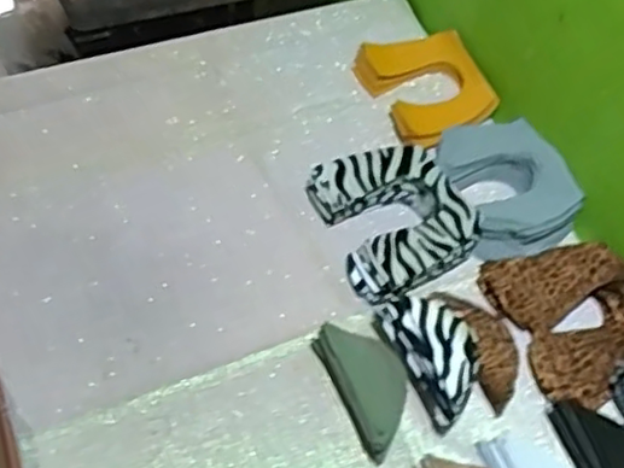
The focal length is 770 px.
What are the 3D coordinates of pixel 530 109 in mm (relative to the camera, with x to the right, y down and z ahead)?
(242, -138, 871)

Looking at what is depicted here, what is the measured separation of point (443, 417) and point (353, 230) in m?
0.224

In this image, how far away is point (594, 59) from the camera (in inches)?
29.04

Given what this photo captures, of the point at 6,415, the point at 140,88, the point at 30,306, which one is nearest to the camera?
the point at 6,415

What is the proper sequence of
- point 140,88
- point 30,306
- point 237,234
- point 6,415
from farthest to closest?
1. point 140,88
2. point 237,234
3. point 30,306
4. point 6,415

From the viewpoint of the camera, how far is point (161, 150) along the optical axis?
84.2 cm

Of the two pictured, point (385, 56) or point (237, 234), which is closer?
point (237, 234)

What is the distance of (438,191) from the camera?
2.641ft

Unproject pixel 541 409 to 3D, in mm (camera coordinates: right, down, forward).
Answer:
(206, 159, 707)

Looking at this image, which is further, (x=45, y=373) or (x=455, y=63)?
(x=455, y=63)

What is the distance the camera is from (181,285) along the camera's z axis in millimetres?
752

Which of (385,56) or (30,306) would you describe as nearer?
(30,306)

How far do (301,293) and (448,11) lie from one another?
43.8 cm

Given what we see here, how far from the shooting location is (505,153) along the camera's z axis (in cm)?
83.8

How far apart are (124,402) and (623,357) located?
45.3 cm

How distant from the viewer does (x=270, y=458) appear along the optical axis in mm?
659

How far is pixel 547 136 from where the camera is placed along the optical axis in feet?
2.835

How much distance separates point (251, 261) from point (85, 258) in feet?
0.546

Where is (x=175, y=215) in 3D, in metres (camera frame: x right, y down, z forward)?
(-0.142, -0.020, 0.797)

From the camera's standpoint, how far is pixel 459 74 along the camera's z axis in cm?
92.3

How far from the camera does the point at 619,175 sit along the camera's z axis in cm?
78.8

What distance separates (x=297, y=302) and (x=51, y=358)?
23.7 cm

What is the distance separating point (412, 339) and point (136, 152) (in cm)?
36.5
